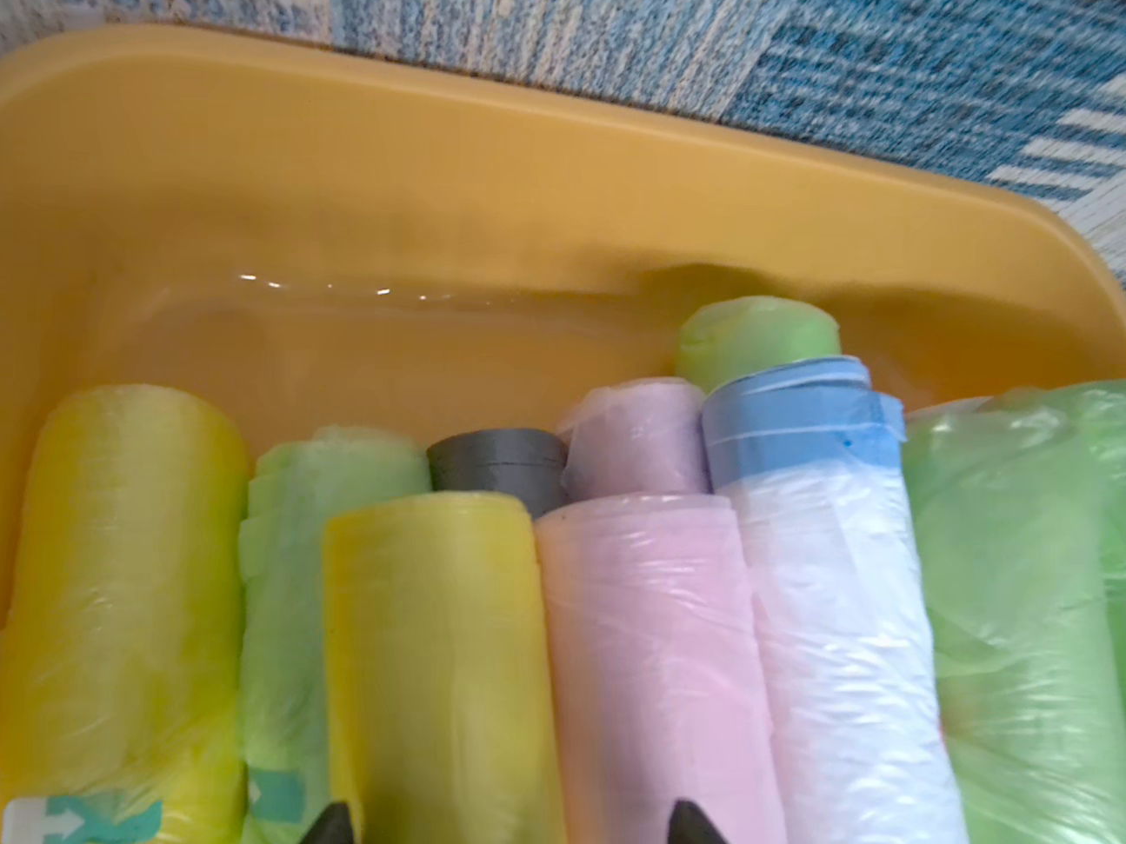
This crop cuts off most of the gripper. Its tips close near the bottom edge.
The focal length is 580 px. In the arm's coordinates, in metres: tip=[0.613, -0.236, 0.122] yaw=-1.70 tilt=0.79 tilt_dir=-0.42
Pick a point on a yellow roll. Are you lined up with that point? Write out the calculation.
Yellow roll: at (448, 692)
Spot straight below the gripper: (515, 824)
Error right in the picture ~ -0.012 m
Error up in the picture ~ 0.020 m
Picture right, in the arm's axes = (cos(yaw), sin(yaw)) = (cos(-1.70), sin(-1.70)) = (-0.129, -0.992)
Picture up, in the arm's axes = (-sin(yaw), cos(yaw)) = (0.992, -0.129)
Move = error right * picture right + error up * picture up = -0.012 * (-0.129, -0.992) + 0.020 * (0.992, -0.129) = (0.021, 0.009) m
Goal = tip + move = (0.613, -0.236) + (0.021, 0.009) = (0.634, -0.227) m
Length of the move = sqrt(0.021**2 + 0.009**2) = 0.023 m
Lined up (within 0.02 m)? 0.023 >= 0.02, so no
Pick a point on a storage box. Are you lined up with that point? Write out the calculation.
Storage box: at (68, 169)
Spot straight below the gripper: (515, 824)
Error right in the picture ~ -0.095 m
Error up in the picture ~ 0.125 m
Picture right, in the arm's axes = (cos(yaw), sin(yaw)) = (cos(-1.70), sin(-1.70)) = (-0.129, -0.992)
Picture up, in the arm's axes = (-sin(yaw), cos(yaw)) = (0.992, -0.129)
Move = error right * picture right + error up * picture up = -0.095 * (-0.129, -0.992) + 0.125 * (0.992, -0.129) = (0.136, 0.078) m
Goal = tip + move = (0.613, -0.236) + (0.136, 0.078) = (0.749, -0.158) m
Length of the move = sqrt(0.136**2 + 0.078**2) = 0.157 m
Lined up (within 0.02 m)? 0.157 >= 0.02, so no
